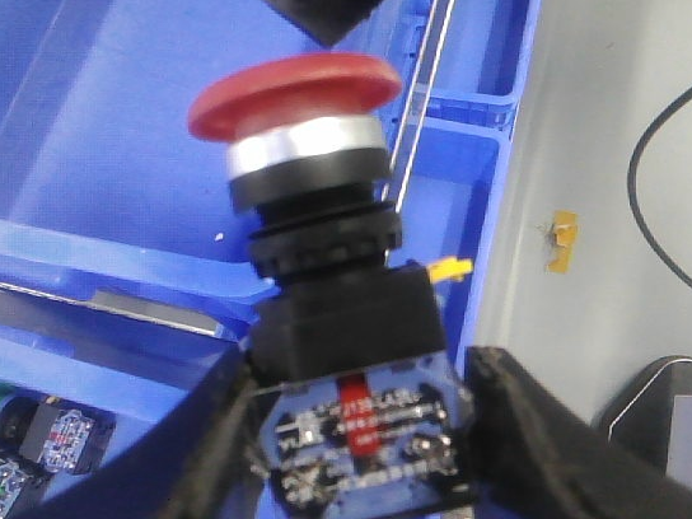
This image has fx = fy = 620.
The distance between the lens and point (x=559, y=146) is 1.230 m.
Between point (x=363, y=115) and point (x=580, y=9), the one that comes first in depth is point (x=363, y=115).
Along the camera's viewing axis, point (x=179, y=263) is 0.266 m out.
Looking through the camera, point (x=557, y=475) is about 0.079 m away.
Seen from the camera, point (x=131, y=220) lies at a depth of 0.459 m.
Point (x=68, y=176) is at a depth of 0.479 m.
